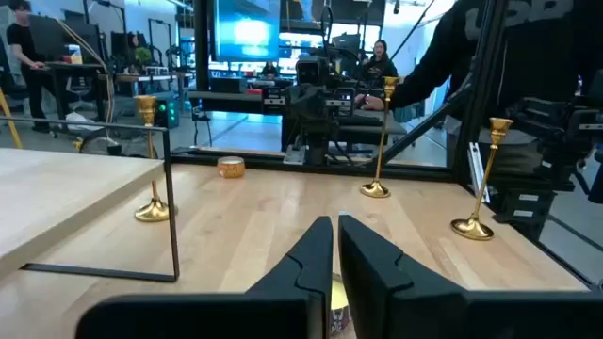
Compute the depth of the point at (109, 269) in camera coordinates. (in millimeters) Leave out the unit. 371
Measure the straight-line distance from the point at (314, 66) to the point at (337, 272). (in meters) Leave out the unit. 0.379
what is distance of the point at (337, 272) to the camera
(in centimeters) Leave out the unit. 39.4
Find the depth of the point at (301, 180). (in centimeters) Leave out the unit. 71.6
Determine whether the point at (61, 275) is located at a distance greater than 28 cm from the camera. yes
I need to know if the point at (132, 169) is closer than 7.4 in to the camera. no
